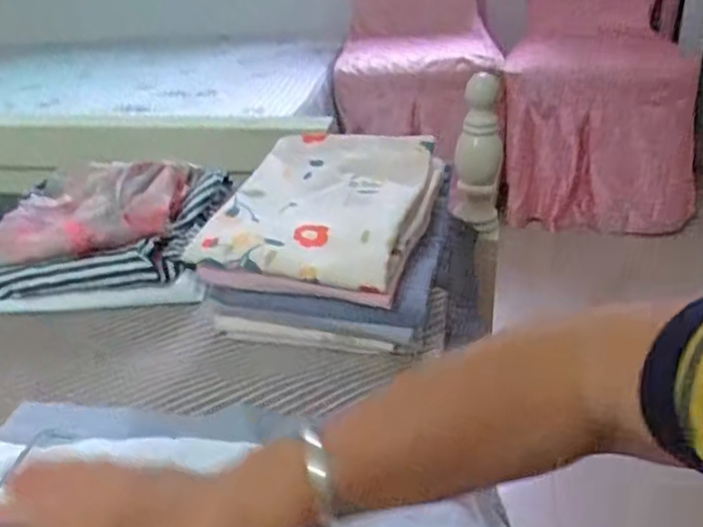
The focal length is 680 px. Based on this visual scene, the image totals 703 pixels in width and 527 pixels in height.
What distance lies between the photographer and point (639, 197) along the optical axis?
197.0 cm

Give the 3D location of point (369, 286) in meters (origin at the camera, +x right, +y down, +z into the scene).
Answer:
(0.014, 0.019, 0.556)

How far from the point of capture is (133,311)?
2.223 ft

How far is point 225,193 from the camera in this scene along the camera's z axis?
793mm

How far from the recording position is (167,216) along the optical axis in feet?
2.24

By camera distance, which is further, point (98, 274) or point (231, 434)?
point (98, 274)

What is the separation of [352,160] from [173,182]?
0.20 m

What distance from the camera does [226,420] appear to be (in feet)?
1.71

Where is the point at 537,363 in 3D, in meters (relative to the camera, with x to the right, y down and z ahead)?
(0.100, 0.054, 0.369)

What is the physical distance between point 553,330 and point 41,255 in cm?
52.5

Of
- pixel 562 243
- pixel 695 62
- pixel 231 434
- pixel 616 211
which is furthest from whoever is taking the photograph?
pixel 616 211

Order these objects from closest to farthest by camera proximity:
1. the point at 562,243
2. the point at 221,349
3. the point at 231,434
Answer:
the point at 231,434
the point at 221,349
the point at 562,243

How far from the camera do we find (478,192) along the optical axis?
0.82m

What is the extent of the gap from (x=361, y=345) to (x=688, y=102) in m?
1.55

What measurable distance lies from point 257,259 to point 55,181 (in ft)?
1.20

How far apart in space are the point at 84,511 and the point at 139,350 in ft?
1.04

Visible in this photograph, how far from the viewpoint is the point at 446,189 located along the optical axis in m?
0.72

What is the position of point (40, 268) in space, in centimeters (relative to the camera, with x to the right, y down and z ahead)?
(-31.5, 0.5, 68.4)

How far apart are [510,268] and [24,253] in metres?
1.14

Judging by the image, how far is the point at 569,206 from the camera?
75.34 inches

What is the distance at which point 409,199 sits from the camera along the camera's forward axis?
2.123ft

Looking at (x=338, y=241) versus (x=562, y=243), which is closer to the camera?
(x=338, y=241)

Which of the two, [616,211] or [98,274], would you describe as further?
[616,211]
